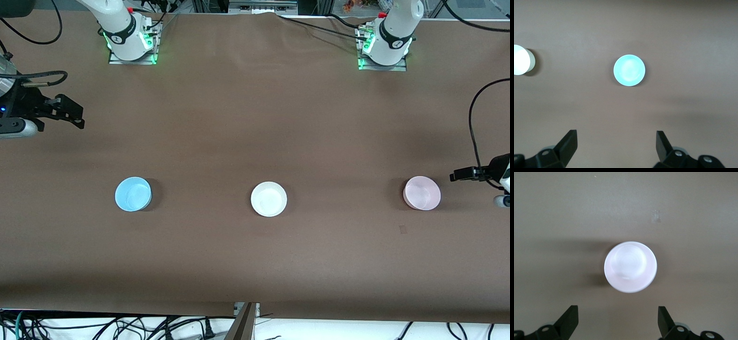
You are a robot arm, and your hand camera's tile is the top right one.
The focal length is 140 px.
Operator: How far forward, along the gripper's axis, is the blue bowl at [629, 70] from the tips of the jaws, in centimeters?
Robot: 40.0 centimeters along the approach axis.
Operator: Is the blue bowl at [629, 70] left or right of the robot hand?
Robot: Going by the photo, right.
